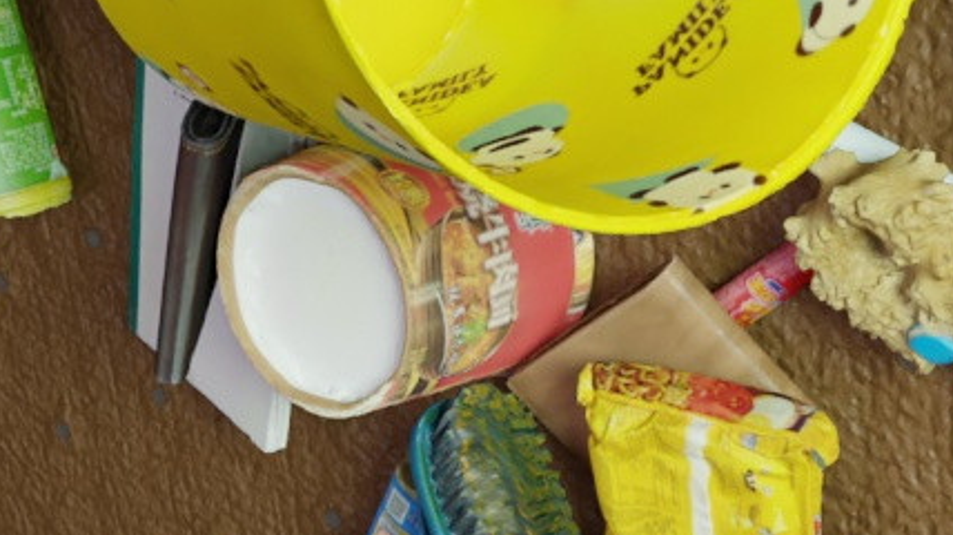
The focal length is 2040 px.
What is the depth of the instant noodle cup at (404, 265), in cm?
87.7
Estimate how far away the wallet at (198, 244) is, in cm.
88.5
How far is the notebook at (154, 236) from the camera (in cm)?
96.7
